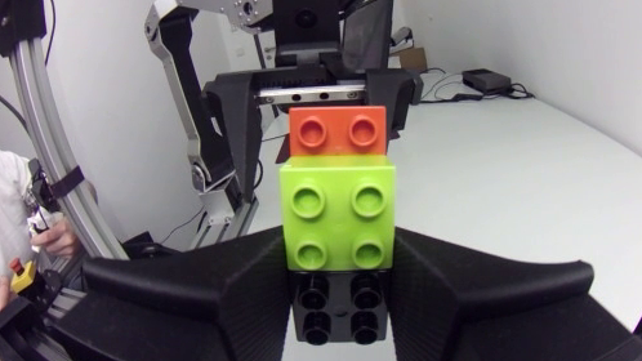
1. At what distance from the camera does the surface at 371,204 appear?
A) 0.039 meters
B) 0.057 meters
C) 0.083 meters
C
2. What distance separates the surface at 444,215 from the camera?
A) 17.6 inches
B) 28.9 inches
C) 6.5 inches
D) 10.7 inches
A
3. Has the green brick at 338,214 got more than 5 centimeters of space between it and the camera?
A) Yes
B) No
A
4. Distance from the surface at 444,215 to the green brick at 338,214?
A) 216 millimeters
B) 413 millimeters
B
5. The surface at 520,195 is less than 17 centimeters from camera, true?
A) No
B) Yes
A
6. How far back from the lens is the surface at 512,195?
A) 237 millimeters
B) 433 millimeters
B
